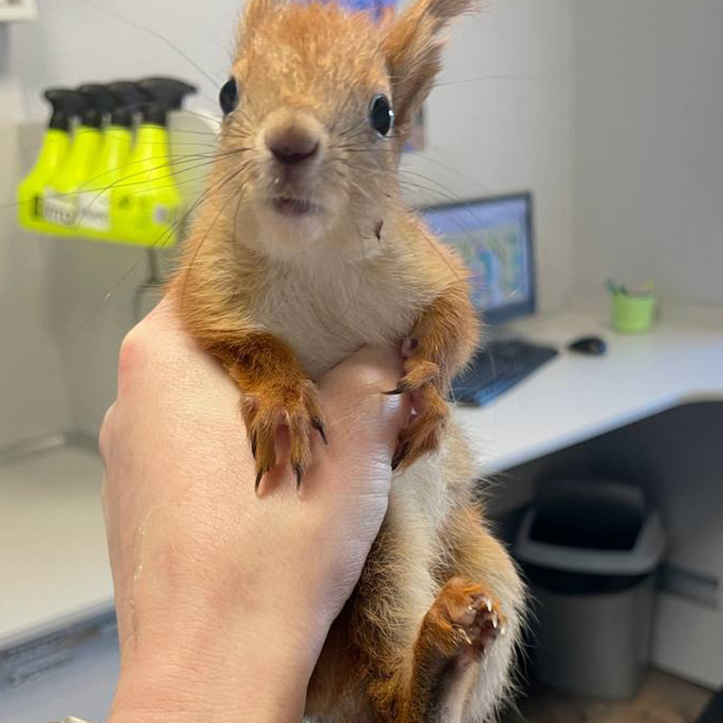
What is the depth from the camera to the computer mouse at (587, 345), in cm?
250.0
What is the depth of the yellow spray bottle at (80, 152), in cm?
164.1
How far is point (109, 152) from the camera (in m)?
1.59
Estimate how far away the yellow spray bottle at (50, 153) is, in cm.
170.1
